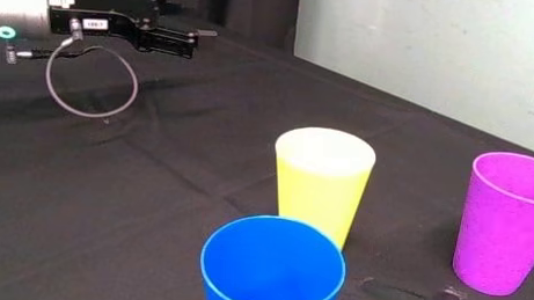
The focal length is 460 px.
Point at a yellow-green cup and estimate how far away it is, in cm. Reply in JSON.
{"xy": [324, 150], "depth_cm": 32.0}
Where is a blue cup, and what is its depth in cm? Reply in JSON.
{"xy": [271, 269], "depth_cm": 24.1}
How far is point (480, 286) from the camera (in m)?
0.31
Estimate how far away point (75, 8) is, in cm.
39.9
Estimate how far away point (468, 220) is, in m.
0.30
